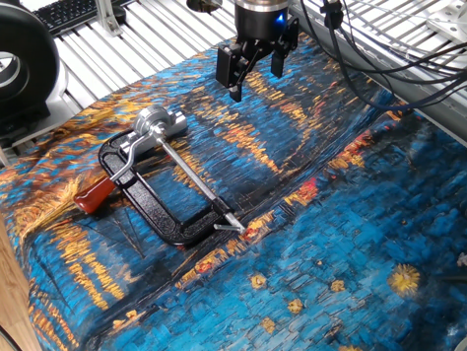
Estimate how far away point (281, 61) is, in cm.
73.0
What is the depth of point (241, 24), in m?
0.624
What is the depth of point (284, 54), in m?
0.718
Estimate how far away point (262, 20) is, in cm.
60.7
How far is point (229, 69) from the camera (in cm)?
65.0
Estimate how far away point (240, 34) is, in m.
0.637
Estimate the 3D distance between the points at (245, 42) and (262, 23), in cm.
4.2
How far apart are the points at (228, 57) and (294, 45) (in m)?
0.139
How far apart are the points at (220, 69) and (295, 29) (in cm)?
13.4
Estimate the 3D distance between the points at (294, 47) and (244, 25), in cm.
12.9
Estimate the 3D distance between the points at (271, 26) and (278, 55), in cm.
11.6
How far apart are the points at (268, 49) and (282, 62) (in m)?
0.053
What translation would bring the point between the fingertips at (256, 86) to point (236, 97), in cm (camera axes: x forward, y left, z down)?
-3.0, 3.2, 2.3
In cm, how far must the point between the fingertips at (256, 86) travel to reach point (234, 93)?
5.5
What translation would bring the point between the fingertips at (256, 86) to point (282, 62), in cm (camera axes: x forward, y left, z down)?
-1.2, -4.1, -3.6
